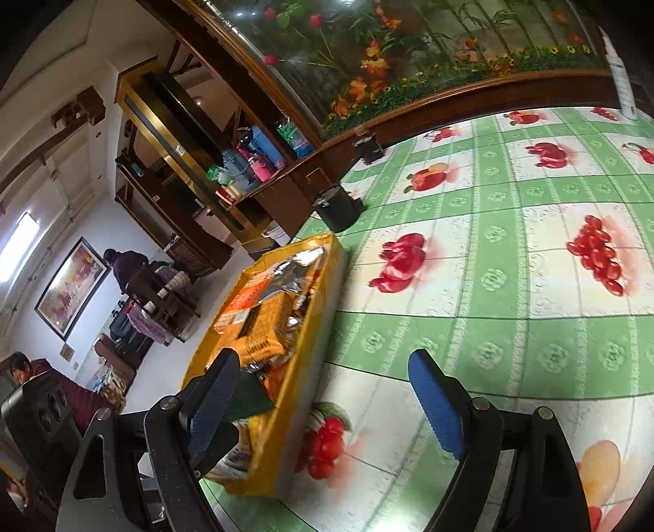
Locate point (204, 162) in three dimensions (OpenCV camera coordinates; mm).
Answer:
(-1020, -1025, 1805)

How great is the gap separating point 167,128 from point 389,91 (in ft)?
5.87

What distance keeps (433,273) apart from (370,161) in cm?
43.8

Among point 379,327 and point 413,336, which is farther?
point 379,327

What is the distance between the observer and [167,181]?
348.8cm

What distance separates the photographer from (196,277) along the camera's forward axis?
4100 mm

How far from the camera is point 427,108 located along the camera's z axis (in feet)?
2.94

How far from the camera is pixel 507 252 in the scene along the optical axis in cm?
18.2

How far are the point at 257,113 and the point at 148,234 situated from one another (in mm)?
3797

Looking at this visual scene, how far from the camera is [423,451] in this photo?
127 millimetres

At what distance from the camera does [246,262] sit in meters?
3.06

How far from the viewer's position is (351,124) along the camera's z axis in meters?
1.18

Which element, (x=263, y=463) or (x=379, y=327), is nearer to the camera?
(x=263, y=463)

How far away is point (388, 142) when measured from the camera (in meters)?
1.14

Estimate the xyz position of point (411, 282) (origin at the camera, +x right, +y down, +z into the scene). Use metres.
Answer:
(0.087, 0.000, 0.237)

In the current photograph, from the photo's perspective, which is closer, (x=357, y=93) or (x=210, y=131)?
(x=357, y=93)

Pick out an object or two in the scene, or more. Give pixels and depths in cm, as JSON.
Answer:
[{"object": "tabletop", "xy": [511, 246], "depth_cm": 18.2}]

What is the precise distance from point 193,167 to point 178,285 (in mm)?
1560
